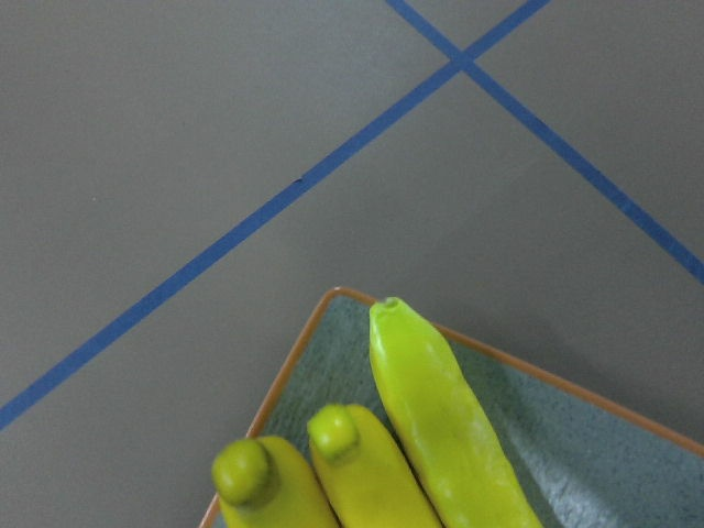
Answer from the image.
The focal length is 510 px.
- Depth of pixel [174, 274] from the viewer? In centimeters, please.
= 29.4
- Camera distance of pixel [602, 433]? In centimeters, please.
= 21.4
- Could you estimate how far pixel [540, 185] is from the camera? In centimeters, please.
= 30.7
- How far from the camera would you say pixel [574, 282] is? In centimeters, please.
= 28.9
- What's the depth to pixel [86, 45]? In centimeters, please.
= 34.4
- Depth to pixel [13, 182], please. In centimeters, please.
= 31.4
